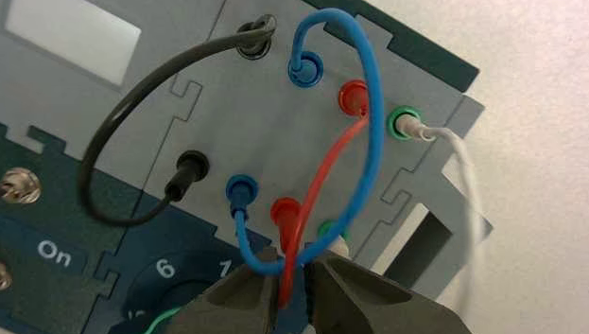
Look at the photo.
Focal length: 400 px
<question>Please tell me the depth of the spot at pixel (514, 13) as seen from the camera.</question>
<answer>24.2 centimeters</answer>
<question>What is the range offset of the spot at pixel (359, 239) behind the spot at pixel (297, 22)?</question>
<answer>3.0 centimeters</answer>
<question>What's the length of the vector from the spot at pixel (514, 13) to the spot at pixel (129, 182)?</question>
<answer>23.0 centimeters</answer>
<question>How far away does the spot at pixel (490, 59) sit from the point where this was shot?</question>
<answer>24.9 centimeters</answer>
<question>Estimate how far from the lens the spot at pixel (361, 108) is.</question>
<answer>16.3 centimeters</answer>
